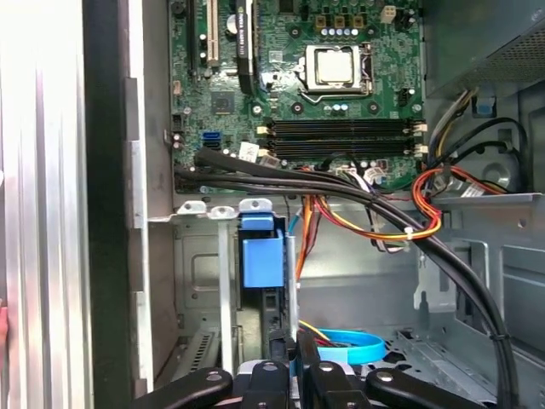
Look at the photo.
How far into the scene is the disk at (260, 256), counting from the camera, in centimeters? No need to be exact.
18cm
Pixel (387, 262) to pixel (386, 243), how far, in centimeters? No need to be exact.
5cm
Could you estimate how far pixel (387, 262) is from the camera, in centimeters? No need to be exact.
35cm
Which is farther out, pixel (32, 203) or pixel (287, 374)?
pixel (32, 203)
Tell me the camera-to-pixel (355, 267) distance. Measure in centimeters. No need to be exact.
34cm
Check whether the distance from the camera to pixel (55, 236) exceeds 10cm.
yes
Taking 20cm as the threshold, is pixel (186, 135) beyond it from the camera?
yes
